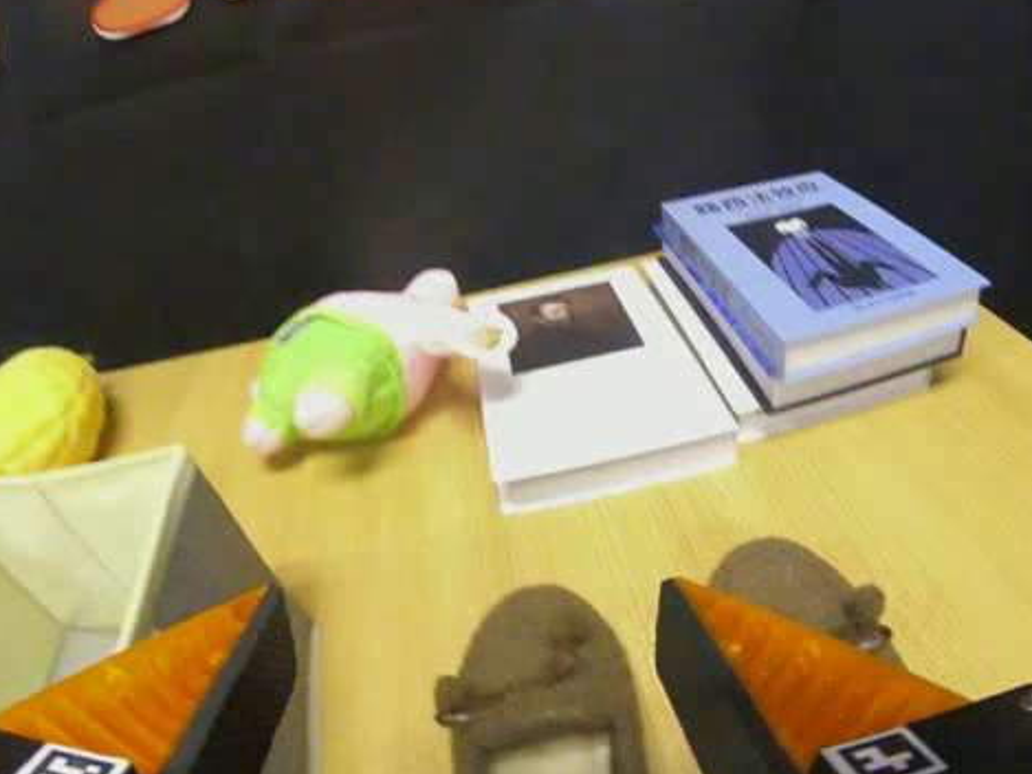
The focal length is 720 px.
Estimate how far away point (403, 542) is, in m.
0.440
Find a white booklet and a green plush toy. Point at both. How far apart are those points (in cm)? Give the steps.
White booklet: pixel (601, 410), depth ≈ 46.6 cm
Green plush toy: pixel (357, 350), depth ≈ 49.5 cm
Offset across the image ≈ 17.1 cm
Depth offset = 49.5 − 46.6 = 2.9 cm
Straight-line distance = √(offset across the image² + depth offset²) = √(17.1² + 2.9²) = 17.3 cm
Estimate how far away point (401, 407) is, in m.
0.533
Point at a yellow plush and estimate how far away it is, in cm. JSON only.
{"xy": [36, 405], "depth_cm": 56.3}
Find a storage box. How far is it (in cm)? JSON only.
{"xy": [25, 570], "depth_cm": 34.9}
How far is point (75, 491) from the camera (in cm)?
31.0
